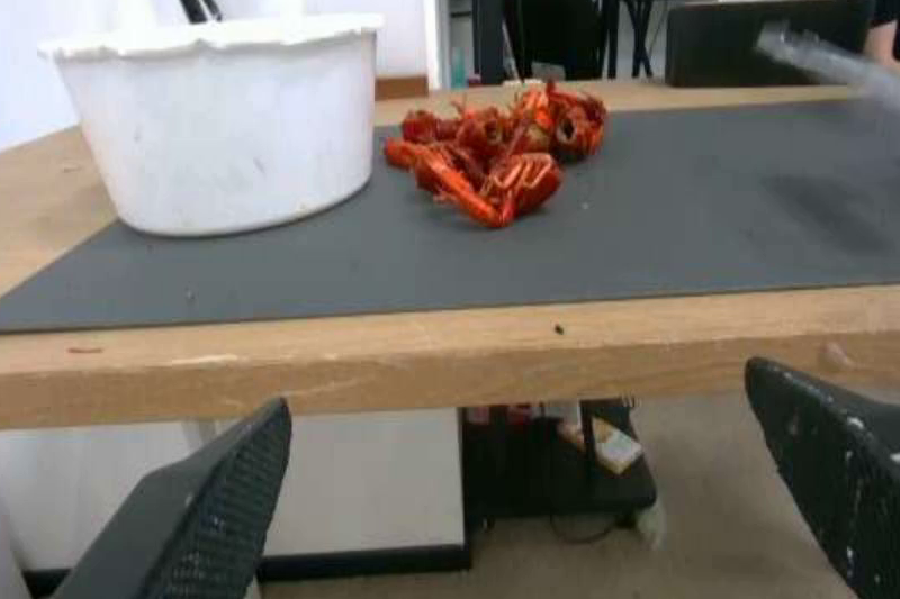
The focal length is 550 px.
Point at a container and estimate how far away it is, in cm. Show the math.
Location: (231, 126)
Edge pixels: (84, 136), (372, 118)
Apparent size = √((372 - 84)² + (136 - 118)²) = 289 px
True size ≈ 18.3 cm
Distance = focal length × true size / apparent size = 550 × 18.3 / 289 = 34.8 cm
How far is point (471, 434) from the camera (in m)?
1.374
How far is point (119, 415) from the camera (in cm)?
23.9
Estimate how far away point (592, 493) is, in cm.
122.6
